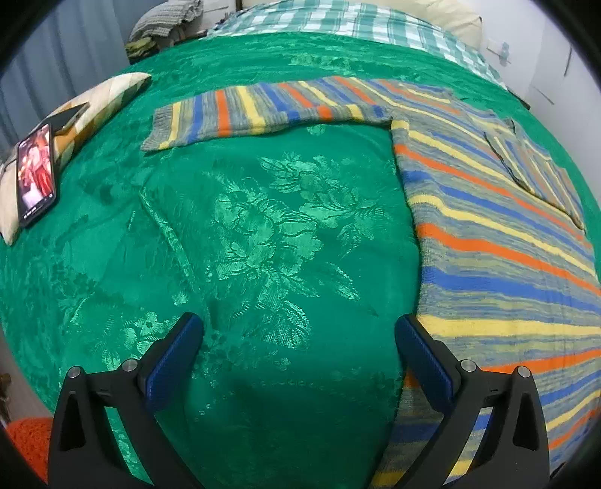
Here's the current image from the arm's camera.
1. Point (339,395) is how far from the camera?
Its depth is about 8.5 centimetres.
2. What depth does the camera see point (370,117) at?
Roughly 18.2 centimetres from the viewpoint.
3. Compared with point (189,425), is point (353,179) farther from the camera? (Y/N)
Y
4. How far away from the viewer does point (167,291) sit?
It's roughly 10.8 centimetres from the lens.
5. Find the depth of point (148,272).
Looks like 11.3 centimetres.
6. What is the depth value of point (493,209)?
It's about 13.6 centimetres away.
